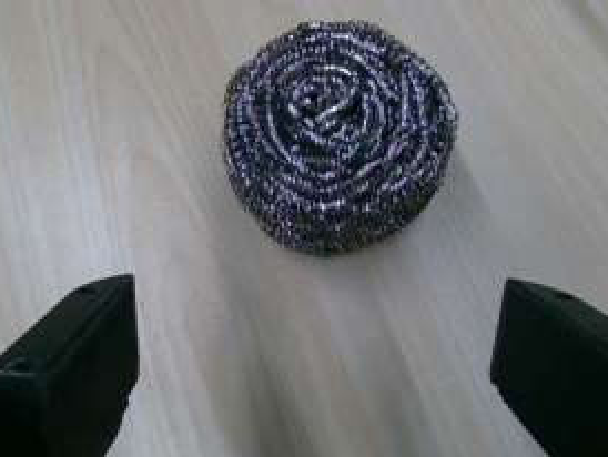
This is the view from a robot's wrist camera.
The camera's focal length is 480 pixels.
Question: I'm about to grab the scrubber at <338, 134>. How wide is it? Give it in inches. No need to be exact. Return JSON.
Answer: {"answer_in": 2}

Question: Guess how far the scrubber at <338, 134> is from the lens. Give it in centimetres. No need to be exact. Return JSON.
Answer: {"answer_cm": 11}

